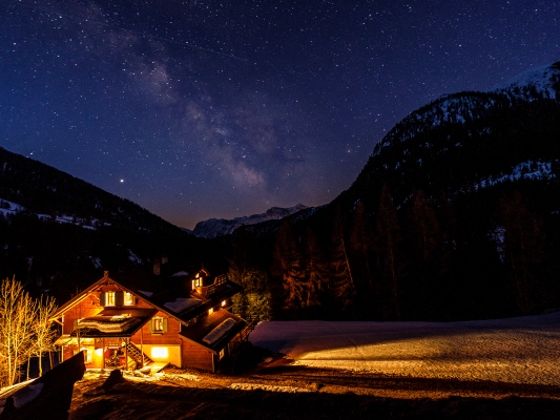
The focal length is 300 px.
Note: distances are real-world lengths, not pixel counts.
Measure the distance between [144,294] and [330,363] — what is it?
15.6 m

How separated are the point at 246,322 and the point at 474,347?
20.4 meters

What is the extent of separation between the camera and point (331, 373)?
19.5 metres

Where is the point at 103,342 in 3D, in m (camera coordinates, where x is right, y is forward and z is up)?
(-13.27, 23.12, -10.13)

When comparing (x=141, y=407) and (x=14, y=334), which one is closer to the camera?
(x=141, y=407)

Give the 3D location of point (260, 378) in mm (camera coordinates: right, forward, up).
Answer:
(-1262, 19523, -11079)

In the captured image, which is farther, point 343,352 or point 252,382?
point 343,352

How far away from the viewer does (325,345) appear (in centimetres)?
2721

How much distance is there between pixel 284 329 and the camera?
35414mm

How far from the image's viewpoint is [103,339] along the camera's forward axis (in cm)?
2347

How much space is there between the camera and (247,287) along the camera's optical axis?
44.2 meters

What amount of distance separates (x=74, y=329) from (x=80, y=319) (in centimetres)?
172

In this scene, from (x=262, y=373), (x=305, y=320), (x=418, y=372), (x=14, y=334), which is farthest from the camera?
(x=305, y=320)

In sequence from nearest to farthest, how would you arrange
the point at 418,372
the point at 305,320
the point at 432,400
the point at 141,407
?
the point at 432,400
the point at 141,407
the point at 418,372
the point at 305,320

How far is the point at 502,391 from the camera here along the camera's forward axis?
13.8 meters

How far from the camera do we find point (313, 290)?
4197 centimetres

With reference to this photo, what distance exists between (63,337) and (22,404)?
23.8 m

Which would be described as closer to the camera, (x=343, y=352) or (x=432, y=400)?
(x=432, y=400)

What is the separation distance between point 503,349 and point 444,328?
7838 millimetres

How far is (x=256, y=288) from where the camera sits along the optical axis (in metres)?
44.2

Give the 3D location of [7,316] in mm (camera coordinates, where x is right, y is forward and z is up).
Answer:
(-22774, 26058, -9064)

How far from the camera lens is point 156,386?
13.8 meters

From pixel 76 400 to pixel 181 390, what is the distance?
4840 millimetres
